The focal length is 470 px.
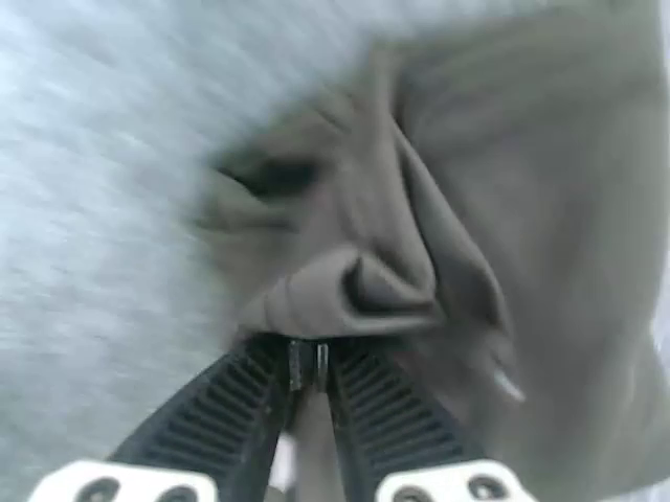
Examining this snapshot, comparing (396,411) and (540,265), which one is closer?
(396,411)

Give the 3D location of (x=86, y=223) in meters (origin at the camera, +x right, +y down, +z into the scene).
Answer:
(-0.083, -0.009, 0.151)

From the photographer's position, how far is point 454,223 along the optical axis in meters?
0.144

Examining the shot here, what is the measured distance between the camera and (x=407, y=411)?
9.5 cm

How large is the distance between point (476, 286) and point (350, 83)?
0.074 m

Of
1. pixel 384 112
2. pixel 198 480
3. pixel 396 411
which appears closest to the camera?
pixel 198 480

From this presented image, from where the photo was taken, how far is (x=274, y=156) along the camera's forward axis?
0.143 meters

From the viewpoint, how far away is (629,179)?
0.482ft

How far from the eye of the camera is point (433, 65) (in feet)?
0.460

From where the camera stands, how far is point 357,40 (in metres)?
0.140

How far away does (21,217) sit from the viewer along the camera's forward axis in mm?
148

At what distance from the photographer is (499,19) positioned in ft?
0.454

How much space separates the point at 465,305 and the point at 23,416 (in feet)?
0.519

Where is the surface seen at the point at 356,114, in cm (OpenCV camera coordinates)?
(0.3, -4.1, 14.0)

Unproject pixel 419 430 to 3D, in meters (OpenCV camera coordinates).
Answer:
(0.014, 0.034, 0.089)

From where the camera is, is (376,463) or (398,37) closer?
(376,463)

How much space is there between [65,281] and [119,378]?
1.52 inches

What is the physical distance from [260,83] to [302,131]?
19mm

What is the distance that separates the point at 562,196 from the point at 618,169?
18mm

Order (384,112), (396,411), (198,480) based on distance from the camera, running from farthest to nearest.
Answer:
(384,112), (396,411), (198,480)

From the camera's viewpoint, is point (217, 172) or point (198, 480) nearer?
point (198, 480)

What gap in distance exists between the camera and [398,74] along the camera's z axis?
5.47 inches

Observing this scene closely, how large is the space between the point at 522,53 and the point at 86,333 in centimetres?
16.7
